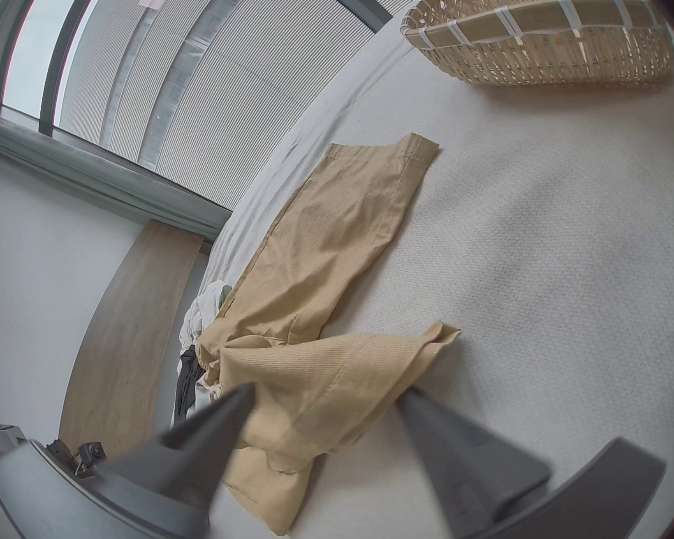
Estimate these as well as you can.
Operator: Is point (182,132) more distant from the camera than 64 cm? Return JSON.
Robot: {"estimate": true}
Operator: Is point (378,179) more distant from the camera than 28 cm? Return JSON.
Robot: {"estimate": false}
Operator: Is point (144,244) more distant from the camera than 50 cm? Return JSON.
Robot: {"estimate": true}
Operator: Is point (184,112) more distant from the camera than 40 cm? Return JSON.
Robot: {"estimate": true}
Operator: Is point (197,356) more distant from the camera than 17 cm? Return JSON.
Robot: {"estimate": true}
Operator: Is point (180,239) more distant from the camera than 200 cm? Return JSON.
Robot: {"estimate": false}
